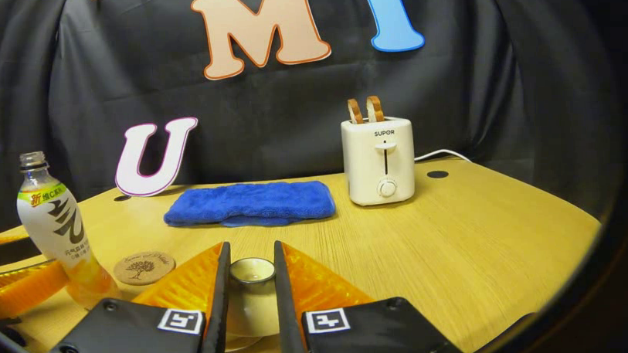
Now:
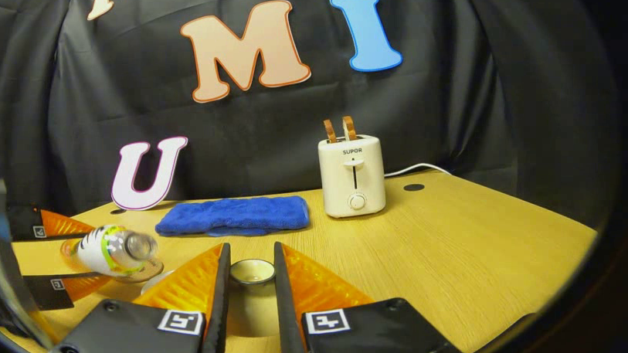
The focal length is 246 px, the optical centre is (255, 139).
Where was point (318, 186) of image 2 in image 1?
[340, 170]
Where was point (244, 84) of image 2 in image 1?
[260, 61]
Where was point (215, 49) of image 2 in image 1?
[229, 24]
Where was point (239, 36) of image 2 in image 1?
[255, 11]
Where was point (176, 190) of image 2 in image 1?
[185, 173]
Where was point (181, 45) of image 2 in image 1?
[192, 20]
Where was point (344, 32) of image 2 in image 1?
[365, 11]
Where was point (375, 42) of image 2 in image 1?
[396, 23]
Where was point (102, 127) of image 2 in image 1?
[106, 107]
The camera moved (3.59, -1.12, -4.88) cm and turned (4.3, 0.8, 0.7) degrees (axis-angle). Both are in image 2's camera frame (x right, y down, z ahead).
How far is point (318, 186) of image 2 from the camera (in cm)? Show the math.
Same point in image 1: (340, 170)
Lens distortion: too large to triangulate
Estimated depth ≈ 78.1 cm
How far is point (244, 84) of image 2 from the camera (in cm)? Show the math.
Same point in image 1: (260, 61)
Lens distortion: too large to triangulate
Estimated depth ≈ 79.4 cm
